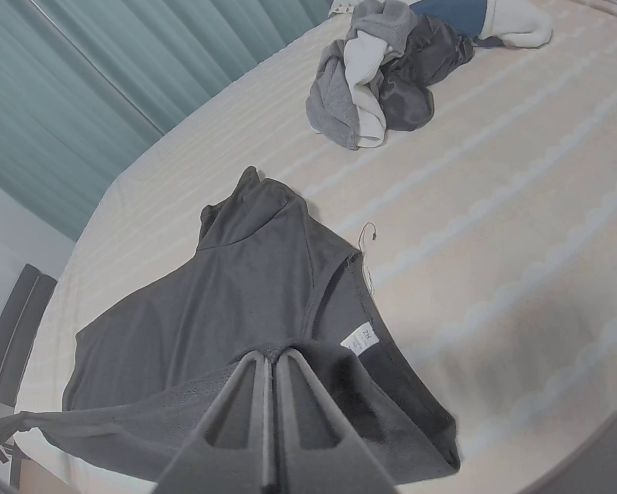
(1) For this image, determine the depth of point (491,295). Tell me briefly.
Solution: Somewhere near 7.2 inches.
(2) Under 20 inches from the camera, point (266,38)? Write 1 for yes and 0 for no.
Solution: 0
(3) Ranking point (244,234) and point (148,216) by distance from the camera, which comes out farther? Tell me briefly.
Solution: Probably point (148,216).
